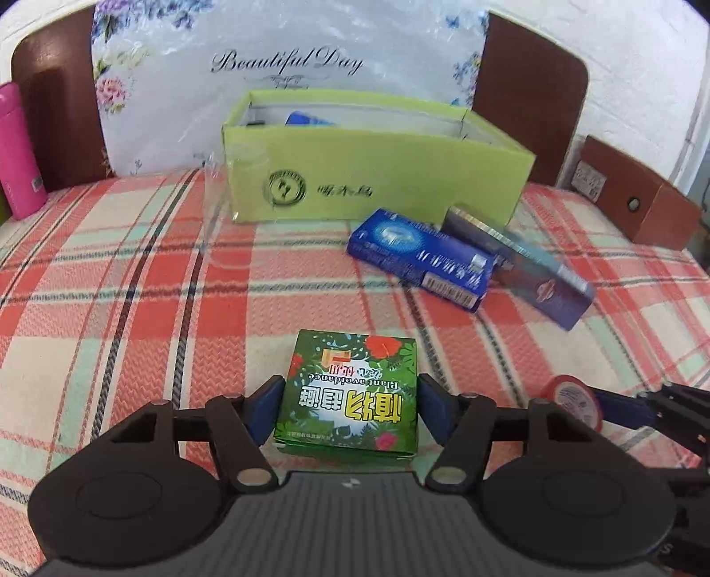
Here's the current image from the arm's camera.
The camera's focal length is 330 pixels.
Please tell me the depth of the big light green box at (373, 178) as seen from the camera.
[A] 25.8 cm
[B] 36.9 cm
[A] 25.8 cm
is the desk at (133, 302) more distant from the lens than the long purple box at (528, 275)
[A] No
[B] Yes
[A] No
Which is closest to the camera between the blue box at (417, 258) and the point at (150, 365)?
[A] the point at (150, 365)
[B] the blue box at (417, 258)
[A] the point at (150, 365)
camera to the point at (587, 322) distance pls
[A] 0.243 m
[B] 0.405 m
[A] 0.243 m
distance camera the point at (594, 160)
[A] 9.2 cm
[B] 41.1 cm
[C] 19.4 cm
[B] 41.1 cm
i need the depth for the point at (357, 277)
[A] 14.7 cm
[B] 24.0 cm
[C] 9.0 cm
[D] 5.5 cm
[B] 24.0 cm
